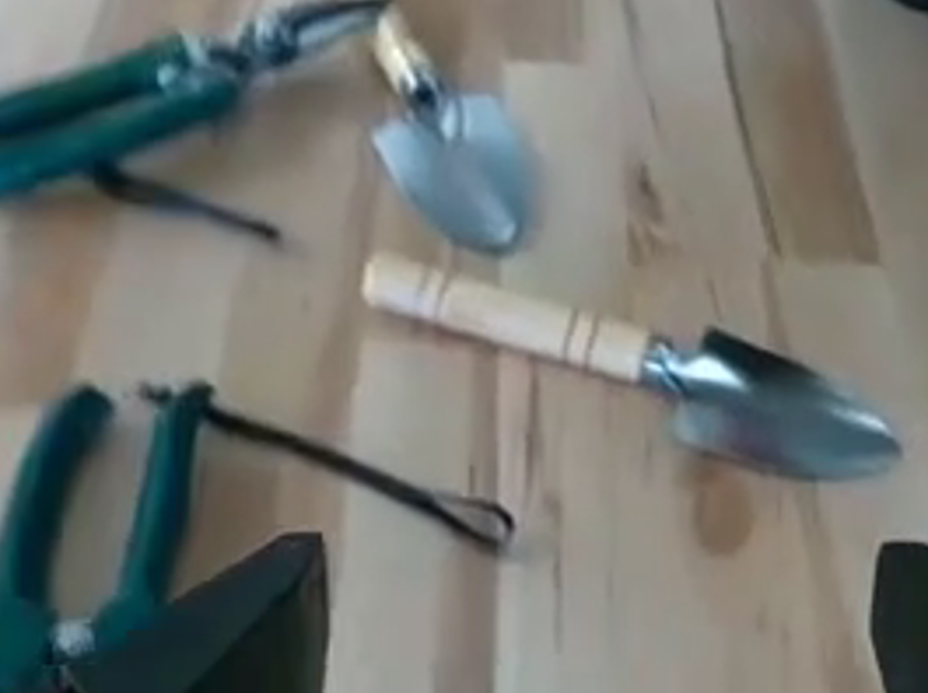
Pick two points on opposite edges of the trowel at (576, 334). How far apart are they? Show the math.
Actual size ≈ 17.2 cm
Edge pixels: (386, 255), (887, 464)
Size in pixels = √((887 − 386)² + (464 − 255)²) = 543 px
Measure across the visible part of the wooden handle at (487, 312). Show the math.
Actual size ≈ 9.3 cm
Edge pixels: (366, 277), (642, 358)
Size in pixels = √((642 − 366)² + (358 − 277)²) = 288 px
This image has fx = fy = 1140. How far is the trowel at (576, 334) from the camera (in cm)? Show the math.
Depth = focal length × actual size ÷ size in pixels = 1140 × 17.2 ÷ 543 = 36.1 cm
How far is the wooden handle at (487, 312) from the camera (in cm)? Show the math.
Depth = focal length × actual size ÷ size in pixels = 1140 × 9.3 ÷ 288 = 36.8 cm
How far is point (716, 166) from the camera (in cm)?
42.6
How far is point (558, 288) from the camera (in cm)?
38.6
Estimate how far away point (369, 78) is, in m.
0.447
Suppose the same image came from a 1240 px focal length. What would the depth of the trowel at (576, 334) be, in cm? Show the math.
Depth = focal length × actual size ÷ size in pixels = 1240 × 17.2 ÷ 543 = 39.3 cm
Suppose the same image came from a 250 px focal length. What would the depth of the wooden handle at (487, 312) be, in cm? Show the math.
Depth = focal length × actual size ÷ size in pixels = 250 × 9.3 ÷ 288 = 8.1 cm
